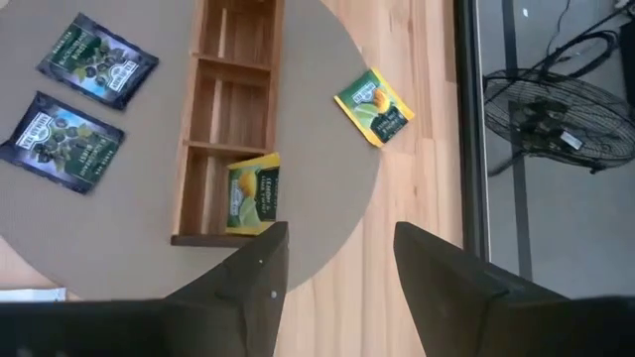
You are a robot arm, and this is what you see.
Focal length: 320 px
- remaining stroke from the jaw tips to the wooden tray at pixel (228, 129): 21.6 cm
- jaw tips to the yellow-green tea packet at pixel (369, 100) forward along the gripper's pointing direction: 27.6 cm
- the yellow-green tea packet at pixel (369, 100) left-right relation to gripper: right
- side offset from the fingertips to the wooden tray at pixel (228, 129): left: 9.7 cm
